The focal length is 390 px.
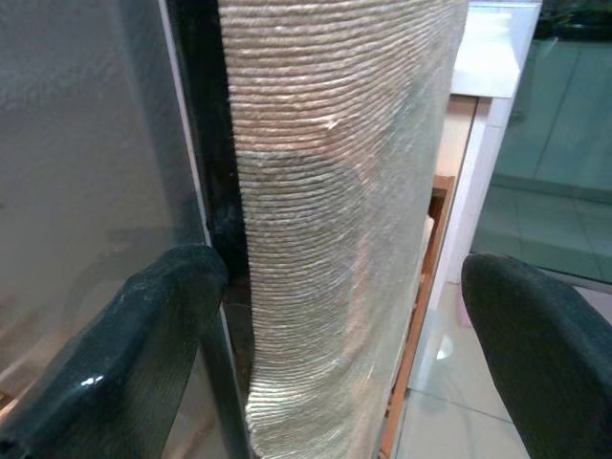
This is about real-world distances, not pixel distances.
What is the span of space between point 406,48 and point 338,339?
0.083 meters

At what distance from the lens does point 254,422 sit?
0.446 ft

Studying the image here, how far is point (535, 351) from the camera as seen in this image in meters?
0.071

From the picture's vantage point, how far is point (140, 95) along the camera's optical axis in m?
0.081

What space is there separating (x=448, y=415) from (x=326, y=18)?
1.018 meters

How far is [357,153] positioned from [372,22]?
25mm

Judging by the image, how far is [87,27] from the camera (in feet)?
0.248

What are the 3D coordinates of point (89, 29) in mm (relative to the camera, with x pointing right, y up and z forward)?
(-42, 41, 76)

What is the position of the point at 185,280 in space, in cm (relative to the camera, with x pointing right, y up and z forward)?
(-2.4, -0.9, 7.9)

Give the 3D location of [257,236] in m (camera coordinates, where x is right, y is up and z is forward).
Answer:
(-0.011, 0.000, 0.087)

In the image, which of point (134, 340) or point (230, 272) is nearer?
point (134, 340)

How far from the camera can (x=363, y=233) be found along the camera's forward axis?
0.104 m

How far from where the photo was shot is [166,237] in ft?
0.344

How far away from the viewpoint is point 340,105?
0.073 meters

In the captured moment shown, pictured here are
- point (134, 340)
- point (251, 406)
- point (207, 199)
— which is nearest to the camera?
point (134, 340)

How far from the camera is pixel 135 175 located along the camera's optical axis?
95 mm

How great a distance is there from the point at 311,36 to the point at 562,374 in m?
0.071

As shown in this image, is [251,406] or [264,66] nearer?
[264,66]

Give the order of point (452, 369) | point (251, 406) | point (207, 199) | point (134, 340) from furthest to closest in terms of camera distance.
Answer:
point (452, 369)
point (251, 406)
point (207, 199)
point (134, 340)

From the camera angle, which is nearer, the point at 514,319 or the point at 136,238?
the point at 514,319

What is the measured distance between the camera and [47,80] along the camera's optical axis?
8.5cm

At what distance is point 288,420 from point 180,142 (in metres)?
0.097

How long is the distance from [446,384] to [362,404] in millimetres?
909
